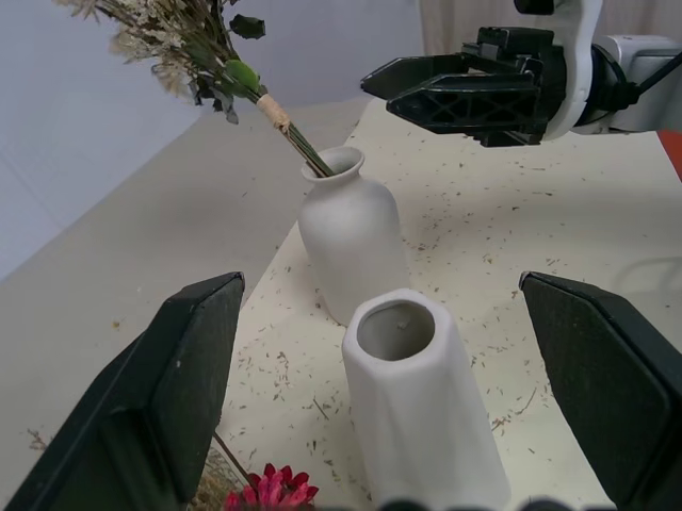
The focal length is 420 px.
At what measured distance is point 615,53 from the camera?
9.50 inches

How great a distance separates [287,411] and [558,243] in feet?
0.87

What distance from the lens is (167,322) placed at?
0.236 ft

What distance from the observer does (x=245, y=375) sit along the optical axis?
327 millimetres

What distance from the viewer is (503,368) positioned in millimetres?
281

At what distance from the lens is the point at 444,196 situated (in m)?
0.46

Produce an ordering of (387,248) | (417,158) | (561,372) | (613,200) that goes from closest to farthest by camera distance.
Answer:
(561,372), (387,248), (613,200), (417,158)

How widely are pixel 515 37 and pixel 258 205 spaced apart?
0.37 metres

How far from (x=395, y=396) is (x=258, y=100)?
0.20m

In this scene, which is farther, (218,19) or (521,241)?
(521,241)

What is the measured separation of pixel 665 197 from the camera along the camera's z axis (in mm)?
374

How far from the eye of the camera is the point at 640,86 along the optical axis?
24.4 cm

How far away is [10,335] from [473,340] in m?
0.47

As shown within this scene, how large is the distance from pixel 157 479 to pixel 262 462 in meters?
0.23

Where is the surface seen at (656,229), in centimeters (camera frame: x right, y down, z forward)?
(26.3, -2.4, 34.7)

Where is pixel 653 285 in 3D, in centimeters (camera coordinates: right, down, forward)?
(22.9, 2.0, 30.5)

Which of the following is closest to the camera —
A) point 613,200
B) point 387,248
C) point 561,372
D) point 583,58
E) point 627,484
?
point 627,484

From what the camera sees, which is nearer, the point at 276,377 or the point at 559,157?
the point at 276,377

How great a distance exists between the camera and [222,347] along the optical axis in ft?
0.29

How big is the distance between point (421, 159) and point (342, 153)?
0.860 ft

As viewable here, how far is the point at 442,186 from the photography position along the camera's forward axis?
471 millimetres

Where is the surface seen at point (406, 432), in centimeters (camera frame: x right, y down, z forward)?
(2.5, 6.7, 16.0)
